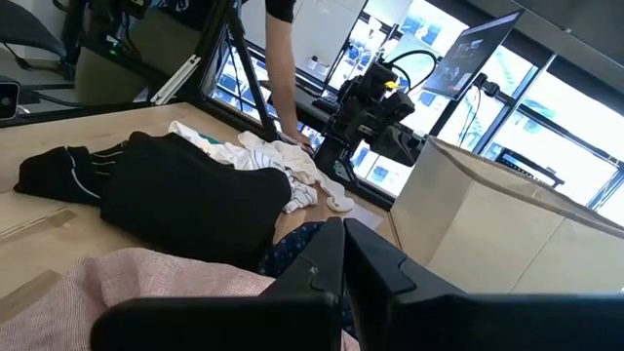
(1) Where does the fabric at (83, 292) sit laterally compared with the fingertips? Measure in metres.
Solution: 0.183 m to the left
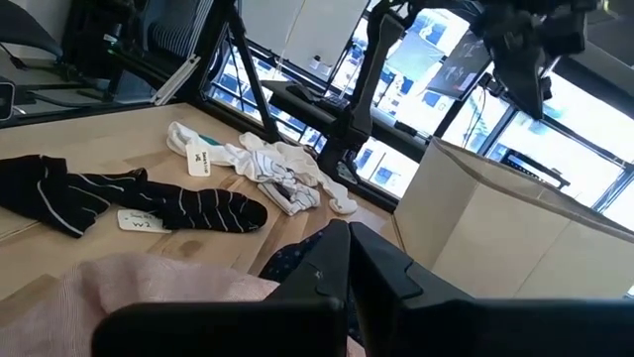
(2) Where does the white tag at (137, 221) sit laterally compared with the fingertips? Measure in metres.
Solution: 0.204 m to the left
